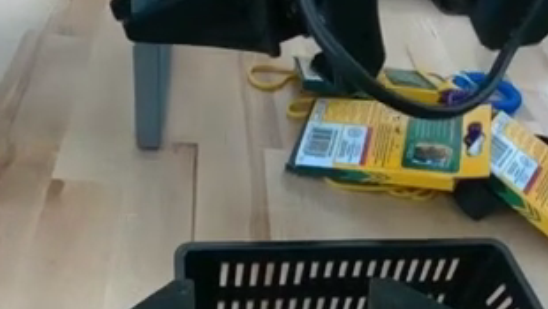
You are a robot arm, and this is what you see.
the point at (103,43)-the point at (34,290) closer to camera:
point at (34,290)
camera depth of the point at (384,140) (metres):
0.367
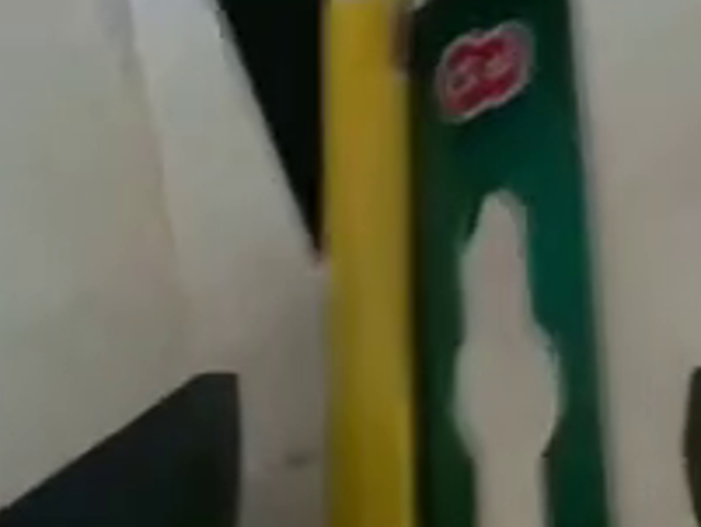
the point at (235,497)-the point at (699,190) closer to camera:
point at (235,497)
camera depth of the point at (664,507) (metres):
0.194
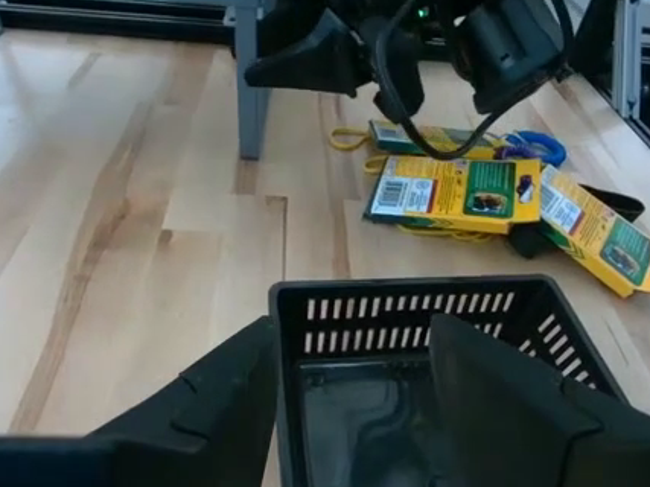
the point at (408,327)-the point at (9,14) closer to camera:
point at (408,327)
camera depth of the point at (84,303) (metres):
0.287
